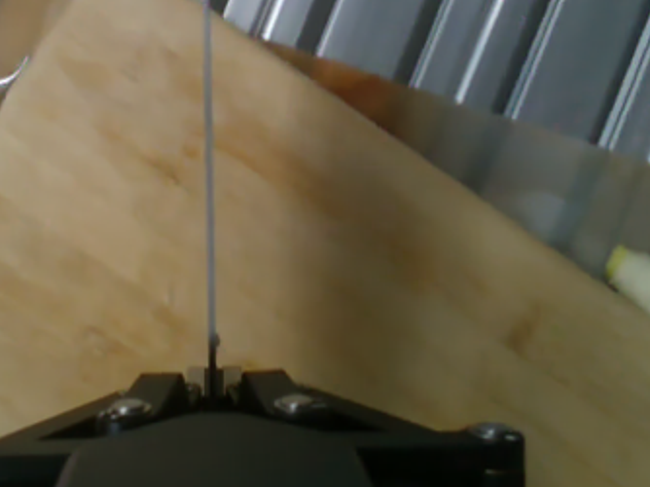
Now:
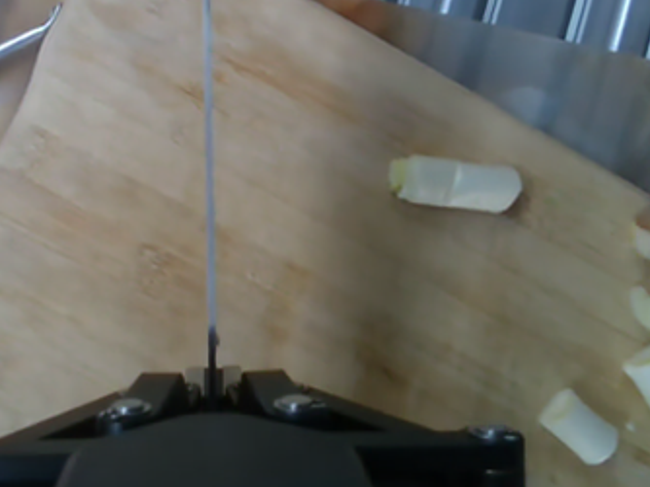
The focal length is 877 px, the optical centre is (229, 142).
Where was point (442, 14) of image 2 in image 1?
[456, 102]
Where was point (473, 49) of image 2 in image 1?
[486, 146]
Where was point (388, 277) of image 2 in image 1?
[358, 392]
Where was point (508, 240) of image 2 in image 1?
[500, 369]
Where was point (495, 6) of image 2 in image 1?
[518, 99]
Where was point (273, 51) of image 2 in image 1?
[254, 129]
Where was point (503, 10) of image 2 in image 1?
[526, 105]
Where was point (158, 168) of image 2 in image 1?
[114, 244]
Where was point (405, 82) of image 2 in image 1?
[401, 178]
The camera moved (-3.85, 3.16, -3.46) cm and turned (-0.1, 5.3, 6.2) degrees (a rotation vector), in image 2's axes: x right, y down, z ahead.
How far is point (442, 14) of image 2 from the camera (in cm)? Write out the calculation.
Same point in image 1: (456, 102)
Lens distortion: small
Corrected for the turn = (456, 102) rotated by (0.1, -5.3, -6.2) degrees = (366, 82)
Disparity in x = 366 - 442 = -76 px
Pixels from centre = 366 - 229 = 137 px
Depth = (focal length × move right - pixels from centre × move ahead) / disparity = (877 × (-3.85) - 137 × (-3.46)) / (-76) = (-3376.45 - (-474.02)) / (-76) = -2902.43 / (-76) = 38.2 cm
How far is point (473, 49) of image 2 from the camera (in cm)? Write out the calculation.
Same point in image 1: (486, 146)
Lens distortion: small
Corrected for the turn = (486, 146) rotated by (0.1, -5.3, -6.2) degrees = (399, 122)
Disparity in x = 399 - 473 = -74 px
Pixels from centre = 399 - 229 = 170 px
Depth = (focal length × move right - pixels from centre × move ahead) / disparity = (877 × (-3.85) - 170 × (-3.46)) / (-74) = (-3376.45 - (-588.2)) / (-74) = -2788.25 / (-74) = 37.7 cm
